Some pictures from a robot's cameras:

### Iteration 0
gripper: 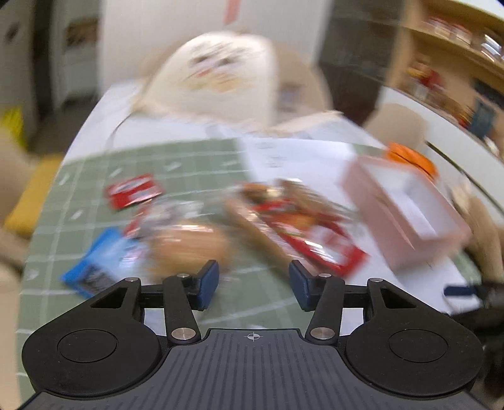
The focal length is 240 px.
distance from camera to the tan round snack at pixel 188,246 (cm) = 20.9
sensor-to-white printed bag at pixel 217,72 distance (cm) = 52.6
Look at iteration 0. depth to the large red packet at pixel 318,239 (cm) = 25.7
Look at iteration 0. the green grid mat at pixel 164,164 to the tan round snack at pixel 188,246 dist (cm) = 21.3

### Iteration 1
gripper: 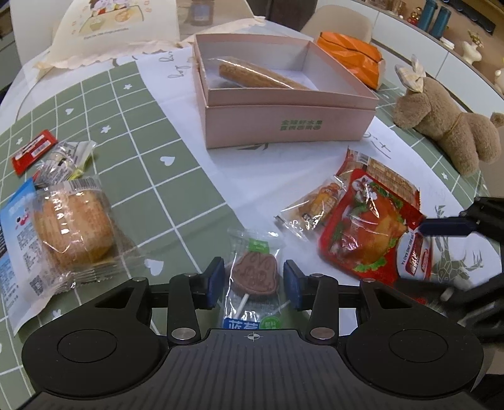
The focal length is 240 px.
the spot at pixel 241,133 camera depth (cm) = 22.5
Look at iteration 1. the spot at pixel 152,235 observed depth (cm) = 17.6
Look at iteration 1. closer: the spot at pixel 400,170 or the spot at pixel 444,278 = spot at pixel 444,278

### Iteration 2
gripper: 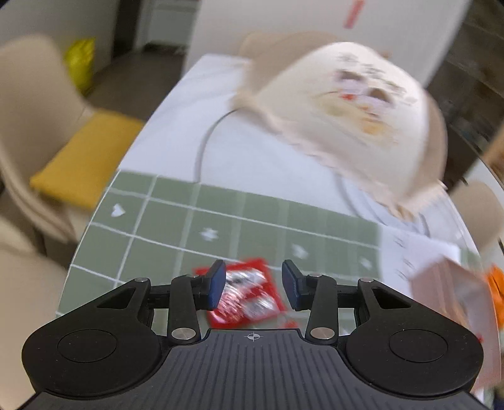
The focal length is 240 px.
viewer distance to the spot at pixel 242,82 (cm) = 54.0
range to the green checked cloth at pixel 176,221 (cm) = 23.2

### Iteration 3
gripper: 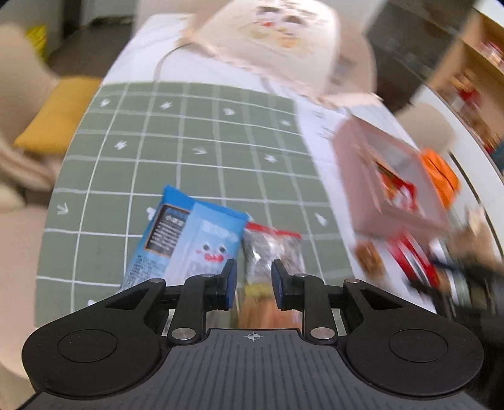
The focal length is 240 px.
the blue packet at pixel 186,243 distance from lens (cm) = 19.9
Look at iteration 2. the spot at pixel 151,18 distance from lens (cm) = 230.7

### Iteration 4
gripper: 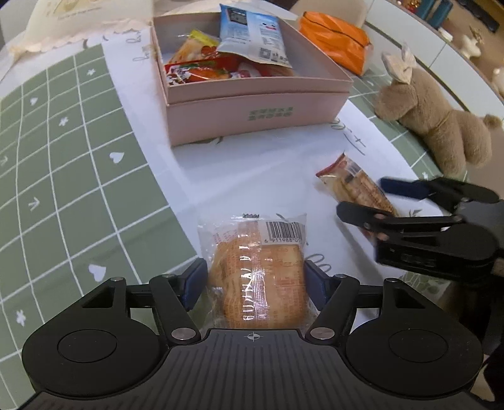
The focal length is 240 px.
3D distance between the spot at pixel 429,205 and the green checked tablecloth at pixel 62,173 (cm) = 43.7
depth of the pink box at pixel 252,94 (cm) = 18.9
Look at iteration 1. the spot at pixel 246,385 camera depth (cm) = 4.3
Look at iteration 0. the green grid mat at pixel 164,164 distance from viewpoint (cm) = 37.0
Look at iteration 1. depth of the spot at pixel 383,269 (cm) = 16.9
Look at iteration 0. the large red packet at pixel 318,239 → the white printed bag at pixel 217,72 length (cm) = 49.3
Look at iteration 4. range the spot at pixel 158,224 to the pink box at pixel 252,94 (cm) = 13.4
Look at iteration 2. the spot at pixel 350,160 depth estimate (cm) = 40.5
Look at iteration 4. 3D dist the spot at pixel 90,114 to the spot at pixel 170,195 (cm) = 15.4
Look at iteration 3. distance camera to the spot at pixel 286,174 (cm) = 31.4
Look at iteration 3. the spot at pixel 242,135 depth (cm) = 32.8
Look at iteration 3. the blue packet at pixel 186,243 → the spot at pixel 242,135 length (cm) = 19.1
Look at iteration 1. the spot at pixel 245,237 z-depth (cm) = 18.4
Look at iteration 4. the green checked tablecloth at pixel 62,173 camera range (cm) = 17.2
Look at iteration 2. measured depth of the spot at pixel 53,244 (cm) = 61.8
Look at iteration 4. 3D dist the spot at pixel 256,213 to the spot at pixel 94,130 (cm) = 19.2
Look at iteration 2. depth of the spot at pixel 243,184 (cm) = 30.3
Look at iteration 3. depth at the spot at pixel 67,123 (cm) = 50.8
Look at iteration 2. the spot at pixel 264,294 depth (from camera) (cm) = 20.9
